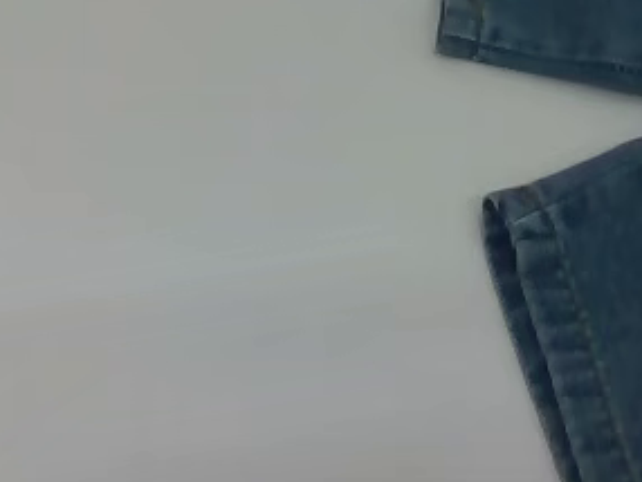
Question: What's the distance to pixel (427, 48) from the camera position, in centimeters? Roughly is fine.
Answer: 56

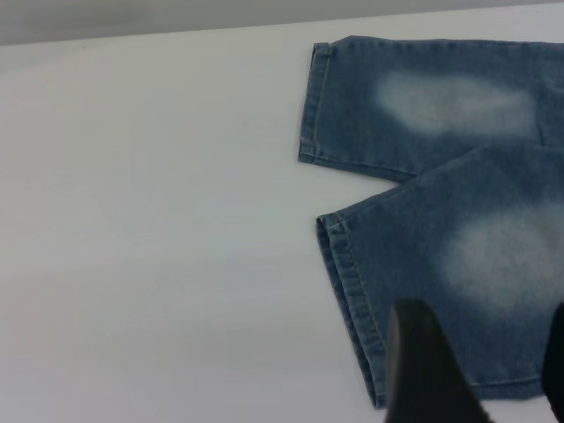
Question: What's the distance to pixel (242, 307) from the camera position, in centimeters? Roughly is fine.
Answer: 46

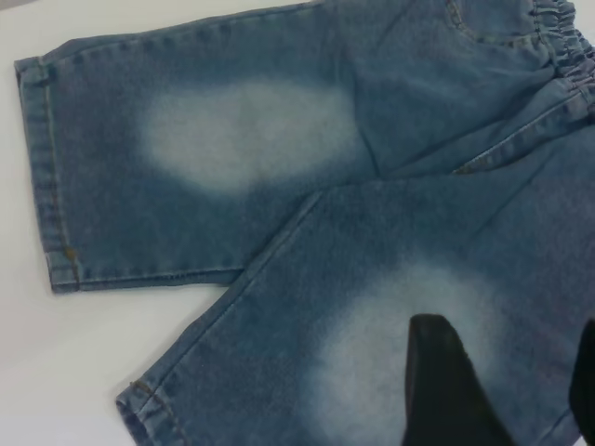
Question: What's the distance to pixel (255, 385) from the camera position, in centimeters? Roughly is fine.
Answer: 37

